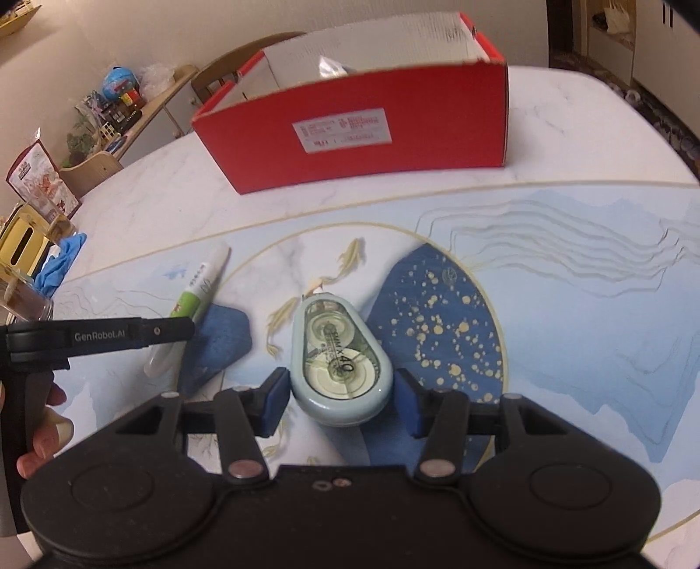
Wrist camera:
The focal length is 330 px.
Operator: I'd like to know which is nearer the camera: the spot at pixel 418,116 or the spot at pixel 498,333. Tell me briefly.
Robot: Closer: the spot at pixel 498,333
Operator: Distance from the spot at pixel 244,322 to the spot at pixel 147,111? Tell me briefly.
Robot: Close to 97.6 centimeters.
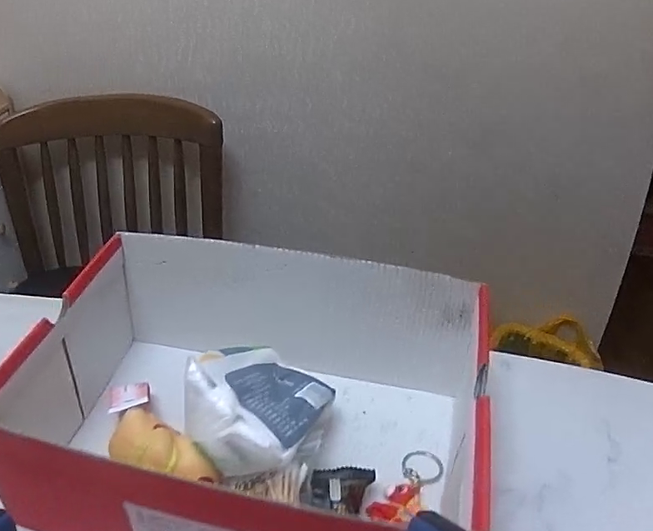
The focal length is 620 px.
Operator: I'd like to know which is nearer the camera: the spot at pixel 548,236 or the spot at pixel 329,466. Tell me briefly.
Robot: Closer: the spot at pixel 329,466
Operator: Distance from the spot at pixel 329,466 to the spot at pixel 548,236? Tell me briefly.
Robot: Close to 98.3 centimeters.
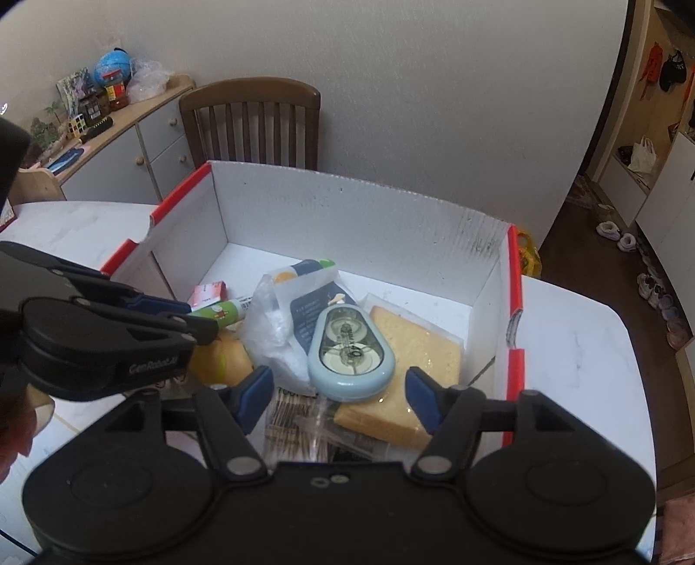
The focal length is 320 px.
Operator: I'd like to know which is nearer the camera: the spot at pixel 590,214 or the spot at pixel 233,44. Tell me briefly.
Robot: Closer: the spot at pixel 233,44
Operator: Distance from the spot at pixel 312,413 to the spot at pixel 358,158? Tell me briefly.
Robot: Close to 95.4 centimeters.
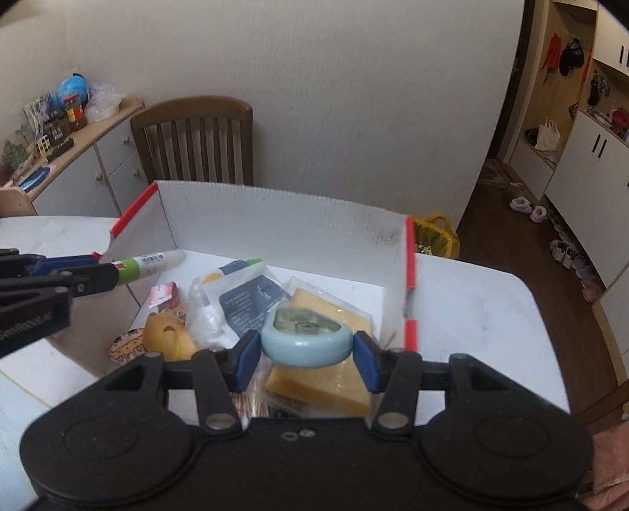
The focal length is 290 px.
Operator: I'd like to know which is nearer the camera: the spot at pixel 499,315 or the spot at pixel 239,283. Tell me briefly.
Robot: Closer: the spot at pixel 239,283
Operator: Distance from the spot at pixel 282,260 to the spot at pixel 532,351? Tell me briefly.
Robot: Close to 34.4 centimeters.
